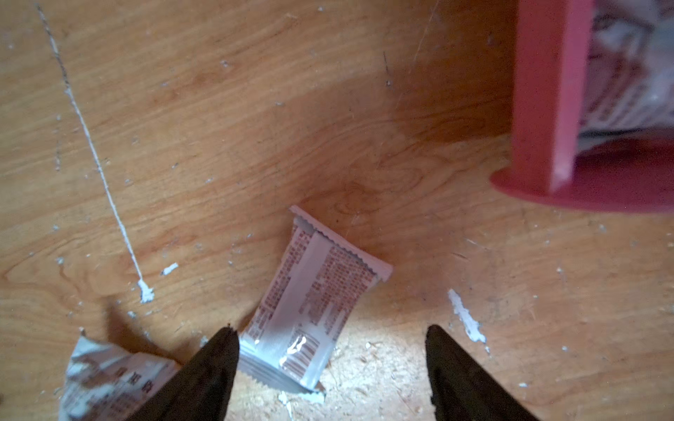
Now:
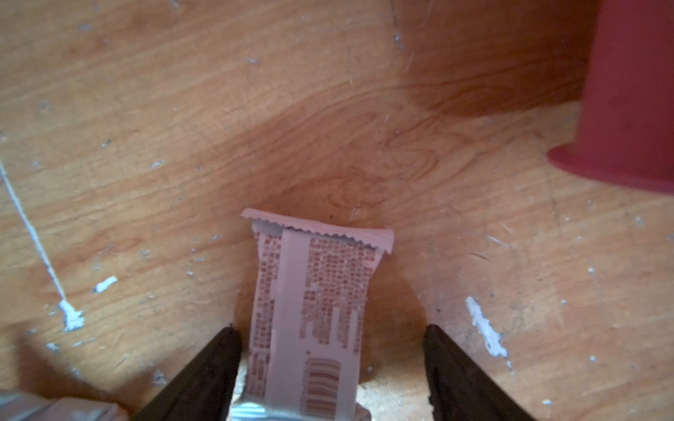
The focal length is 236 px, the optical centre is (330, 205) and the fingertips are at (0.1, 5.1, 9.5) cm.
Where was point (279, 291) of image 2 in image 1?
[296, 273]
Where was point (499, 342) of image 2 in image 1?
[478, 330]
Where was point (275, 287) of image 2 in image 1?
[294, 269]
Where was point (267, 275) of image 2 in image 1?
[292, 258]
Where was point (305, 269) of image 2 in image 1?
[320, 266]
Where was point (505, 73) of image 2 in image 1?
[477, 107]
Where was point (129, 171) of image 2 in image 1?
[190, 185]
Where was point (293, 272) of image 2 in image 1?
[311, 264]
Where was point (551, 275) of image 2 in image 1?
[523, 274]
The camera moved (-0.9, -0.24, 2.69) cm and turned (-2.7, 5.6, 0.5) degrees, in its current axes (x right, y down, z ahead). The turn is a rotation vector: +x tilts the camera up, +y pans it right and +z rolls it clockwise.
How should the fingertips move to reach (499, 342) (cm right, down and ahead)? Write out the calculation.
In image 1: (478, 330)
Lens distortion: small
Corrected for the turn = (478, 330) rotated by (2.7, -5.6, -0.5) degrees = (446, 309)
Parallax in x = 446 - 499 = -53 px
Pixels from centre = 446 - 330 = 116 px
Depth = (focal length · move right - pixels from centre · move ahead) / parallax = (236 · (-0.9) - 116 · 2.69) / (-53) = (-212.4 - 312.04) / (-53) = -524.44 / (-53) = 9.9 cm
Right of the camera ≈ 7.1 cm
Down from the camera ≈ 5.4 cm
Offset = (right, down, depth) - fingertips = (7.1, 5.4, 9.9) - (0.1, 5.1, 9.5) = (7.0, 0.3, 0.4) cm
If I closed now, would that point be between the fingertips? no
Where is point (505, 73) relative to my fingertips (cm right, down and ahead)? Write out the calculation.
In image 1: (477, 107)
Lens distortion: small
Corrected for the turn = (477, 107) rotated by (2.7, -5.6, -0.5) degrees = (448, 98)
Parallax in x = 448 - 505 = -57 px
Pixels from centre = 448 - 330 = 118 px
Depth = (focal length · move right - pixels from centre · move ahead) / parallax = (236 · (-0.9) - 118 · 2.69) / (-57) = (-212.4 - 317.42) / (-57) = -529.82 / (-57) = 9.3 cm
Right of the camera ≈ 6.9 cm
Down from the camera ≈ -4.8 cm
Offset = (right, down, depth) - fingertips = (6.9, -4.8, 9.3) - (0.1, 5.1, 9.5) = (6.8, -9.9, -0.2) cm
If I closed now, would that point be between the fingertips? no
